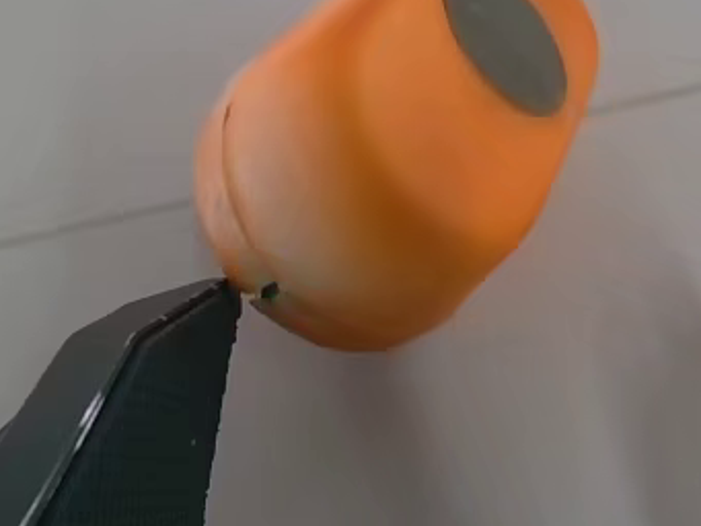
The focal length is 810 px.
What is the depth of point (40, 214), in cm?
13.9
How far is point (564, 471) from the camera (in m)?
0.112
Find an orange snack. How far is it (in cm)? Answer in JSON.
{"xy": [381, 155], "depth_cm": 8.7}
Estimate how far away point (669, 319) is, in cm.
12.5
